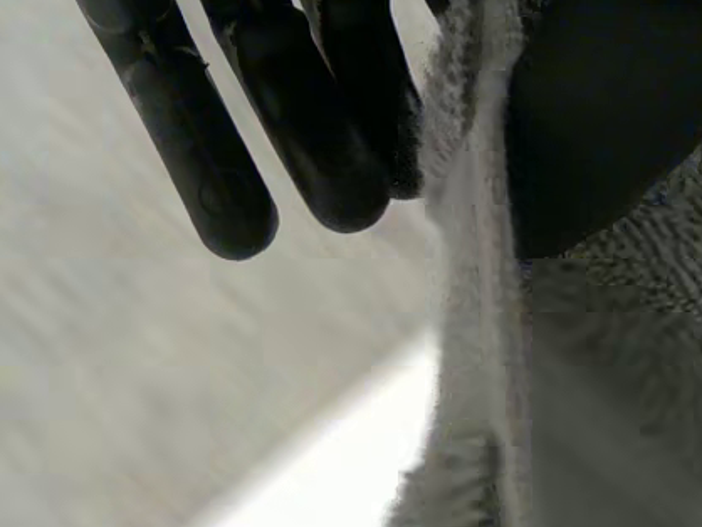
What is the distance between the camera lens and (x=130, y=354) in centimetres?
53.1

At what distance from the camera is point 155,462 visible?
0.536 m

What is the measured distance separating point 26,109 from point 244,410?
0.928 ft

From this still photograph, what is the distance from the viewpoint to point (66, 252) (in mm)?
519

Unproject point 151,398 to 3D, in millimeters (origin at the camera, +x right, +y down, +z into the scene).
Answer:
(-152, 104, 535)

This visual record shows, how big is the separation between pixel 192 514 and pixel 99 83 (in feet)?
1.129

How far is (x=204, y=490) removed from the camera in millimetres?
545

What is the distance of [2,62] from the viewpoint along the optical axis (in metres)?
0.507

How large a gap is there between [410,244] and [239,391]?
0.631 feet

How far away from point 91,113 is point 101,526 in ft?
1.028

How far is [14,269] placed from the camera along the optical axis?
0.510m

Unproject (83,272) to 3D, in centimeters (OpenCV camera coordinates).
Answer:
(-20.0, 0.6, 52.2)

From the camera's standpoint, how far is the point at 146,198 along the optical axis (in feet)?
1.751

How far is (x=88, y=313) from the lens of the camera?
523 mm

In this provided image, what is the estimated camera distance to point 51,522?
517mm

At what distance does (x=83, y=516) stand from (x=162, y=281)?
0.601 ft

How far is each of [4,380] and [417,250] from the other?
33.5 cm

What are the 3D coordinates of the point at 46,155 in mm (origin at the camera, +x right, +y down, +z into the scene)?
(-225, -81, 515)
